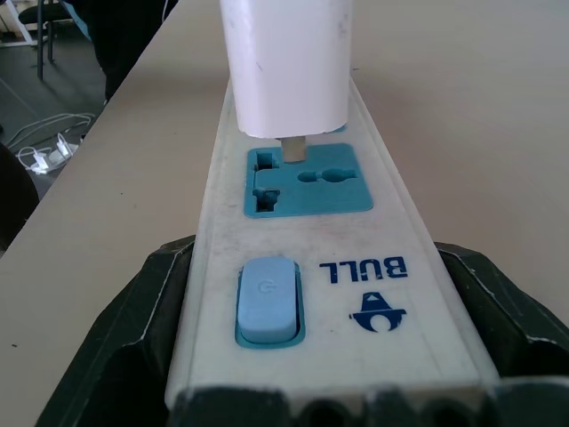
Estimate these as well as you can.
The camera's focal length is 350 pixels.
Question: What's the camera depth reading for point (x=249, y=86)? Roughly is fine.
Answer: 7 cm.

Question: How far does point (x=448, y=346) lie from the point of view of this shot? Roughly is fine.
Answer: 6 cm.

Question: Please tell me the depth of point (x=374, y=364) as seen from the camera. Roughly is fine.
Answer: 6 cm.

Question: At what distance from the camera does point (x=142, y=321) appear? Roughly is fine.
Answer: 6 cm.

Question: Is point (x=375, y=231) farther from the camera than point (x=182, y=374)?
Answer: Yes.

